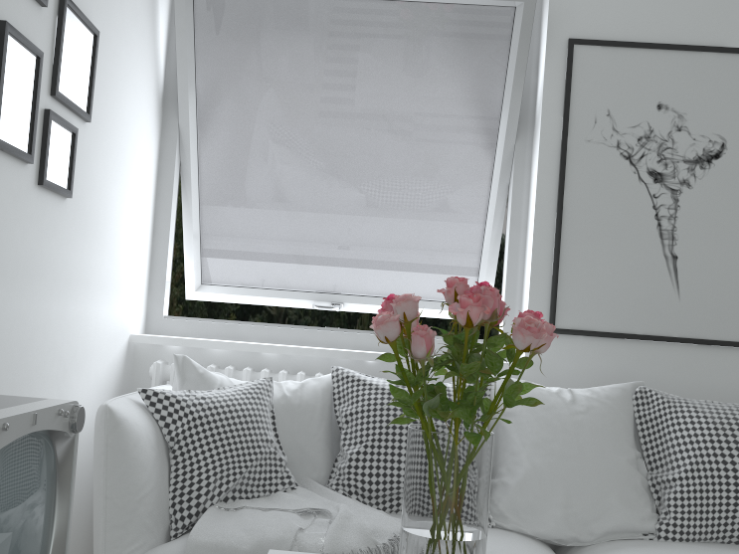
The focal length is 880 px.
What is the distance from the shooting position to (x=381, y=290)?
12.2ft

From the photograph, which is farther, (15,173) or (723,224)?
(723,224)

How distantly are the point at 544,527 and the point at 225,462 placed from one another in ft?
3.08

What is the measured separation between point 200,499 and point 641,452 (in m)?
1.37

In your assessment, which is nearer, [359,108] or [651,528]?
[651,528]

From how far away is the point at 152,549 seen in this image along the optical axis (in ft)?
7.20

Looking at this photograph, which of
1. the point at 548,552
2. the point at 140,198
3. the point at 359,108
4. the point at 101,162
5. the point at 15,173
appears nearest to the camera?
the point at 15,173

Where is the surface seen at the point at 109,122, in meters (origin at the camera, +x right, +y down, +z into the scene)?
(-0.81, -0.48, 2.74)

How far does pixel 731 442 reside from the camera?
266 cm

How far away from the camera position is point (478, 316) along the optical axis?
5.07 feet

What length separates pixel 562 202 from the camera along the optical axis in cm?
323

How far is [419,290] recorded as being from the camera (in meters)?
3.73

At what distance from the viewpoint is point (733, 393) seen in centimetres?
320

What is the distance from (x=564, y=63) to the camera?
328 centimetres

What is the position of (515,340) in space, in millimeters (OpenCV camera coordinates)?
(243, 107, 1486)

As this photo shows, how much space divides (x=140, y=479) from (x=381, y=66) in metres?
1.81

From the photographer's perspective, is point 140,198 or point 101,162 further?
point 140,198

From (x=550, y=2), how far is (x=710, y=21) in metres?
0.58

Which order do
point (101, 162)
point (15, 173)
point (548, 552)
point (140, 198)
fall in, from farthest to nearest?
1. point (140, 198)
2. point (101, 162)
3. point (548, 552)
4. point (15, 173)

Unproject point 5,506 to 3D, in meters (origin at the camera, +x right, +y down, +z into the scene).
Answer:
(-0.49, 0.31, 1.16)

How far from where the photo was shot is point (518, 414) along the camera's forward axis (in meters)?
2.75

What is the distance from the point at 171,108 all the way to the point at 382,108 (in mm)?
816

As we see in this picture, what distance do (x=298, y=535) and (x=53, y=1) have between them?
1476 millimetres
